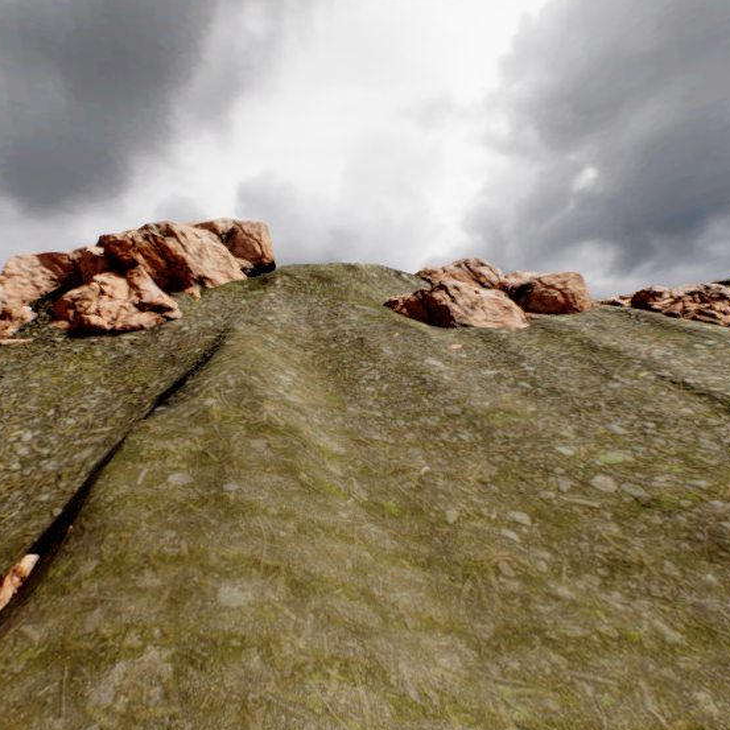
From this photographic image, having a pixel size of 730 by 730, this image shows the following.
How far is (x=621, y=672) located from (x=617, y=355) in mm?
29459

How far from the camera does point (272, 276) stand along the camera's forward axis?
6407 centimetres

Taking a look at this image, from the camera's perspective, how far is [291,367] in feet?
120

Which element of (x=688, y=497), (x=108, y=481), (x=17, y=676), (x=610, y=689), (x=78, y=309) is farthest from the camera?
(x=78, y=309)

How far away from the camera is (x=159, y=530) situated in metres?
17.2

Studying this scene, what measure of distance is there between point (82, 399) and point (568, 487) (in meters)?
39.3

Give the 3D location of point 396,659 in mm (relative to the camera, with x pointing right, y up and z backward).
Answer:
(967, -9359, -13772)

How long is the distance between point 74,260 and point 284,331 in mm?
36236

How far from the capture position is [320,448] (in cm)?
2509

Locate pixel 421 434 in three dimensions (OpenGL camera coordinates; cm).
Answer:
(379, -474, -2915)

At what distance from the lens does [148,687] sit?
38.3ft

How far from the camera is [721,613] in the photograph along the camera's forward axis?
16.9m

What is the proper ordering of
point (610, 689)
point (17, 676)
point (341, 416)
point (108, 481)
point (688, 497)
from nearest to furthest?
point (17, 676)
point (610, 689)
point (108, 481)
point (688, 497)
point (341, 416)

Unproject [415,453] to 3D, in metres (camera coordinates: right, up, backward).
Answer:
(3.11, -5.59, -27.17)

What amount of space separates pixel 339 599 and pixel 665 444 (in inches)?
891

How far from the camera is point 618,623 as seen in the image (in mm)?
16751

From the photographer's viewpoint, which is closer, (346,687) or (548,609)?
(346,687)

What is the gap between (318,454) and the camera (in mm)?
24397

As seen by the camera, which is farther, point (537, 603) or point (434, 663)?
point (537, 603)

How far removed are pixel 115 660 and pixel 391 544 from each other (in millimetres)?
11264

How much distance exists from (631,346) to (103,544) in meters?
42.9

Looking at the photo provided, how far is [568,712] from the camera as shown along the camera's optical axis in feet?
44.9

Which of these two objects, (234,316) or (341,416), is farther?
(234,316)
